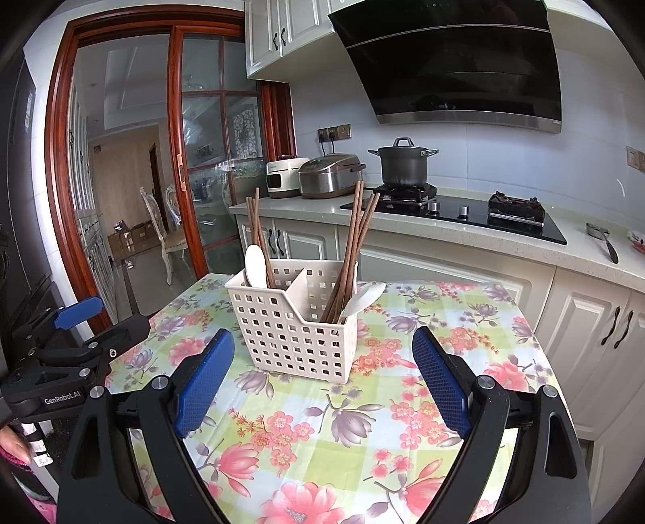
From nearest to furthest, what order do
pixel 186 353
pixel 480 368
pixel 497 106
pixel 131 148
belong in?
pixel 480 368
pixel 186 353
pixel 497 106
pixel 131 148

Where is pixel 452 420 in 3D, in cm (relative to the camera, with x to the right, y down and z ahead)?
(4.5, 5.4, 6.6)

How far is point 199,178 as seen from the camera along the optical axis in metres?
1.32

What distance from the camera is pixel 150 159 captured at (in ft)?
13.73

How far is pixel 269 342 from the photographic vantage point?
30.9 cm

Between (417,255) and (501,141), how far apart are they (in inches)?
29.06

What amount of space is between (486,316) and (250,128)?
68.66 inches

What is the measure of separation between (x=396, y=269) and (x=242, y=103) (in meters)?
1.51

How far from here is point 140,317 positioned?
136mm

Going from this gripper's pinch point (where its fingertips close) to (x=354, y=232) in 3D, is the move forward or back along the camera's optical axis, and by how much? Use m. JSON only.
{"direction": "forward", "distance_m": 0.172}

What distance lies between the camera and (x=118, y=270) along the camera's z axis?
3108 mm

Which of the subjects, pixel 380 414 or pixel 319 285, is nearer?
pixel 380 414

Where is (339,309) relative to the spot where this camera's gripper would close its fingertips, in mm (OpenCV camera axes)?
(17, 17, 176)

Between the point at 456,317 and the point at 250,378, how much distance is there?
371mm

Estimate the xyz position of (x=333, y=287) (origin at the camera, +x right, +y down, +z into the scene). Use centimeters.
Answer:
(1.3, 2.9, 33.7)

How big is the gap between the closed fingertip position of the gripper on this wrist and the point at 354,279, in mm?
175

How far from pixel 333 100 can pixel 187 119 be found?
0.91m

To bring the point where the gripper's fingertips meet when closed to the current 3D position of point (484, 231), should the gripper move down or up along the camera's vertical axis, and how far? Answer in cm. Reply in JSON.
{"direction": "up", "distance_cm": 12.8}

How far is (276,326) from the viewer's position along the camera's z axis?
29.2cm

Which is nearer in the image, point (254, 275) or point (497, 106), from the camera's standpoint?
point (254, 275)

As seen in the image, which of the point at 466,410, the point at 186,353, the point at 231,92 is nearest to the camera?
the point at 466,410

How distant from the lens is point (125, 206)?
13.137 feet

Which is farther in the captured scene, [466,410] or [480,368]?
[480,368]

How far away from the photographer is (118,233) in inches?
158.31

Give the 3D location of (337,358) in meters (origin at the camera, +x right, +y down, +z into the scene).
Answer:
(0.016, 0.111, 0.288)

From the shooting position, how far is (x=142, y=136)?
3791 mm

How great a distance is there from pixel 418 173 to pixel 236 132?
1236 millimetres
